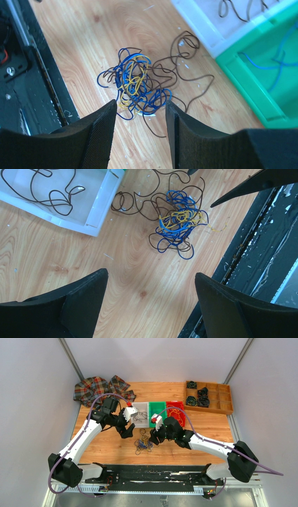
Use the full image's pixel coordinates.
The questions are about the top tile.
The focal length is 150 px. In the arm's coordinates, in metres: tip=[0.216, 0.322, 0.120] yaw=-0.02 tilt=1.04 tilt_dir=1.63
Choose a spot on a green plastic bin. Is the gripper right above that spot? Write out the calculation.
Green plastic bin: pixel (242, 88)
Going straight down, the gripper lands at: (153, 106)
Gap right in the image ≈ 0.128 m
Gap up in the image ≈ 0.023 m
Image right, in the arm's axes = (cos(yaw), sin(yaw)) = (cos(-0.02), sin(-0.02)) = (1.000, -0.020)
Image up, in the arm's axes = (-sin(yaw), cos(yaw)) = (0.020, 1.000)
Move = gap right × image right + gap up × image up = 0.128 × (1.000, -0.020) + 0.023 × (0.020, 1.000) = (0.128, 0.020) m
New position = tip + move = (0.216, 0.322) + (0.128, 0.020) = (0.344, 0.342) m
Distance to move = √(0.128² + 0.020²) = 0.130 m
Lined up (within 0.02 m)? 0.130 ≥ 0.02, so no
